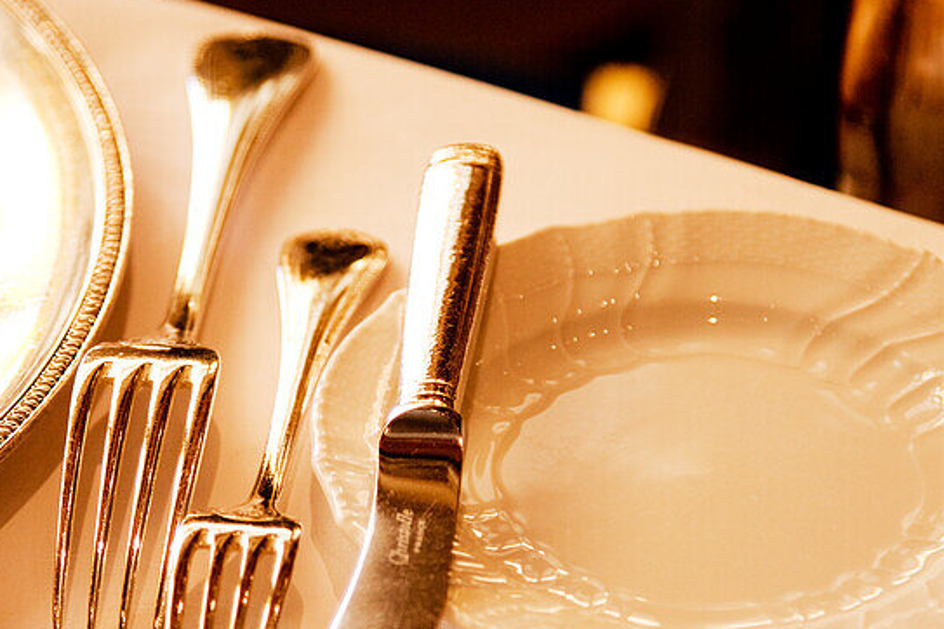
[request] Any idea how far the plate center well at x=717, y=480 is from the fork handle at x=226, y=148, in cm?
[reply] 17.8
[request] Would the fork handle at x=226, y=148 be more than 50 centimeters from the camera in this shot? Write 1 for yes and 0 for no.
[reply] 1
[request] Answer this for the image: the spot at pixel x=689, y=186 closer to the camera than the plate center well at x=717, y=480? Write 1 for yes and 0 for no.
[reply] 0
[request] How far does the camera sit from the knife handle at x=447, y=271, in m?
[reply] 0.561
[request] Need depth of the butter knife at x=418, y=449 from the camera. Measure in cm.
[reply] 52.2
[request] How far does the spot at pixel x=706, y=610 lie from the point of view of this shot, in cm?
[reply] 51.5
